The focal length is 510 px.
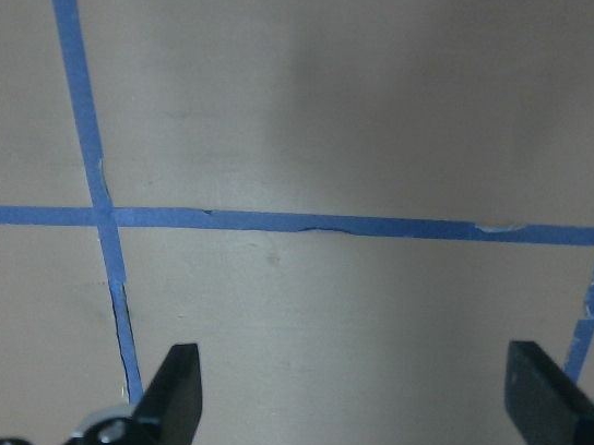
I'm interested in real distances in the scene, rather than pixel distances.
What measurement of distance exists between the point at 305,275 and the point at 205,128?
0.085m

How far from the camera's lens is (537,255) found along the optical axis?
0.236 metres

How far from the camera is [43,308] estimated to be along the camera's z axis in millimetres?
277

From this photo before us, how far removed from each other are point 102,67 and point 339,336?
0.557 ft

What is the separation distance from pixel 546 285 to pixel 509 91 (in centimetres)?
9.8

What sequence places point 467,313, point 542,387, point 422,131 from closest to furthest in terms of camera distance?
point 542,387
point 422,131
point 467,313

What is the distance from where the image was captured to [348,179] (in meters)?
0.229

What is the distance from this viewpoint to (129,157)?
23.5 centimetres

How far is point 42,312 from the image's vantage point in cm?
27.8

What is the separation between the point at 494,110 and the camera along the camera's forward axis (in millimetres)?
210

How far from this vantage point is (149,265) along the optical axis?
259 mm

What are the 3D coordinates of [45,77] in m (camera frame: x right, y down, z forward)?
(-0.108, -0.062, 0.223)

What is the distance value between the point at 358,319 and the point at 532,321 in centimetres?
8.7

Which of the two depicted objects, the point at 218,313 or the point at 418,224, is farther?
the point at 218,313

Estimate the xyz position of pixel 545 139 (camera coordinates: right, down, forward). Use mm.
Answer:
(105, -35, 213)

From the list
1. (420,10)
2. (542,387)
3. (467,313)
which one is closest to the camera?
(542,387)

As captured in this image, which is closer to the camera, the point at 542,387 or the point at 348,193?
the point at 542,387

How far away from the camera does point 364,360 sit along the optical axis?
0.891 feet

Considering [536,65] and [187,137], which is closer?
[536,65]

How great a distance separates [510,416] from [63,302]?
0.747ft

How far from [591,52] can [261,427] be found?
0.254 m

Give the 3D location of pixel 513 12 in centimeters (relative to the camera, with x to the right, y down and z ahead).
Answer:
(8.3, -8.1, 19.4)

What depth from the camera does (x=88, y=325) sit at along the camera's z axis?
27.9cm
